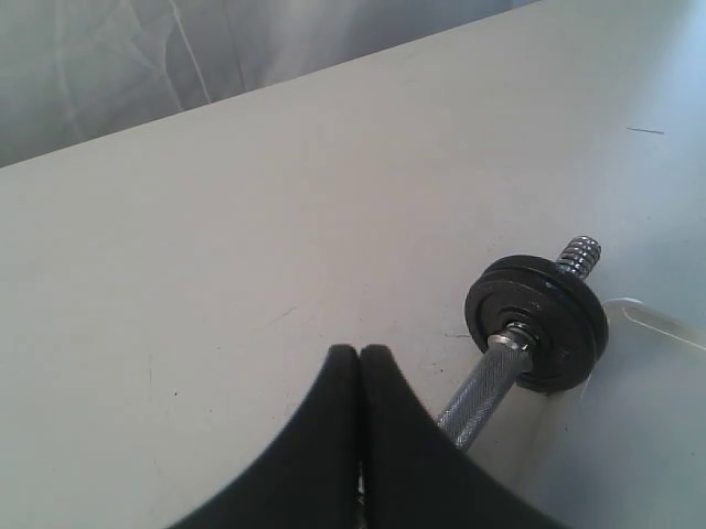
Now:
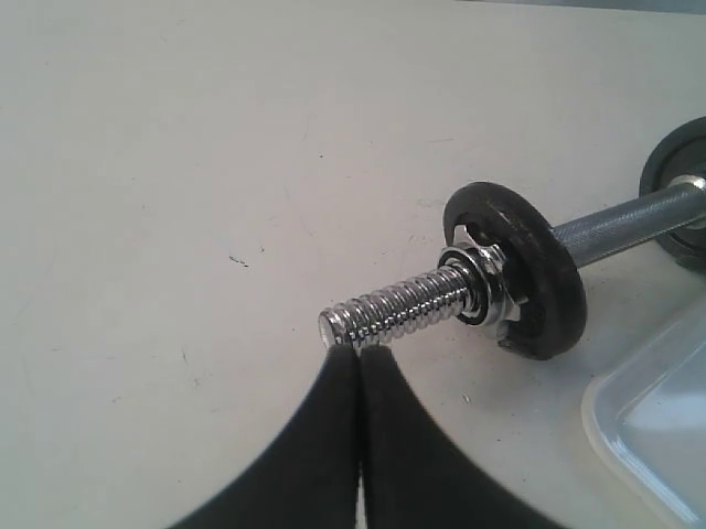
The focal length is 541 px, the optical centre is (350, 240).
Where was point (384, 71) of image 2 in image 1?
[209, 232]
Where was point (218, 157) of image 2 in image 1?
[79, 449]
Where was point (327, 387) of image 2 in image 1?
on the gripper
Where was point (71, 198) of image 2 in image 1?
out of view
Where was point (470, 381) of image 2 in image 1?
out of view
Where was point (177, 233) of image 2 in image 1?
out of view
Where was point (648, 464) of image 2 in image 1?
out of view
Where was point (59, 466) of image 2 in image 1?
out of view
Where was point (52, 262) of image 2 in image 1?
out of view
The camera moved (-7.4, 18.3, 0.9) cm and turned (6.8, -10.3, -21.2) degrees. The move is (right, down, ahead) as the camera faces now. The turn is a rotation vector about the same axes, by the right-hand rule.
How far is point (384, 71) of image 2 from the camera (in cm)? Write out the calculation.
Match in image 1: (209, 232)
Lens distortion: small
With the camera's turn undone = (209, 232) rotated by (-6.8, 10.3, 21.2) degrees = (308, 263)
Parallax in y = 263 - 71 = 192 px
Pixels from centre = 263 - 240 = 23 px
Depth = (focal length * move down - pixels from centre * move ahead) / parallax = (541 * 18.3 - 23 * 0.9) / 192 = (9900.3 - 20.7) / 192 = 9879.6 / 192 = 51.5 cm
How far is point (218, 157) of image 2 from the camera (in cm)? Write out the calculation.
Match in image 1: (79, 449)
Lens distortion: small
With the camera's turn undone = (79, 449) rotated by (-6.8, 10.3, 21.2) degrees = (117, 412)
Parallax in y = 412 - 157 = 255 px
Pixels from centre = 412 - 240 = 172 px
Depth = (focal length * move down - pixels from centre * move ahead) / parallax = (541 * 18.3 - 172 * 0.9) / 255 = (9900.3 - 154.8) / 255 = 9745.5 / 255 = 38.2 cm
